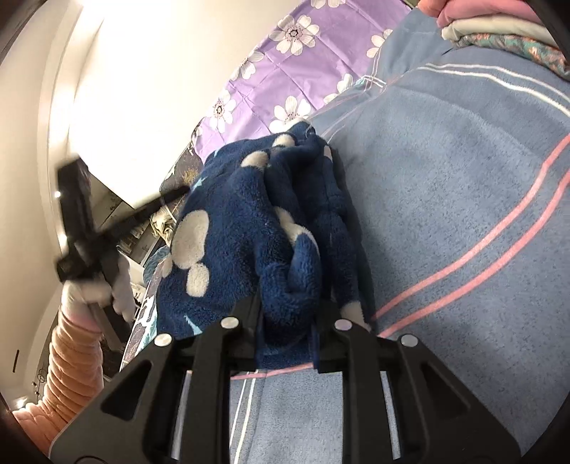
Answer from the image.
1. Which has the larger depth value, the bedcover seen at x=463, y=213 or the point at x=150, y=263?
the point at x=150, y=263
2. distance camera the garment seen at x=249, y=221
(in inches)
4.3 in
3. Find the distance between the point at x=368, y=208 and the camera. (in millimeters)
151 mm
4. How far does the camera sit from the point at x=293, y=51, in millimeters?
802 mm
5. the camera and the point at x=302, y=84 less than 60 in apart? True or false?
true
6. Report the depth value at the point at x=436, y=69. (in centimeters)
13.8 cm
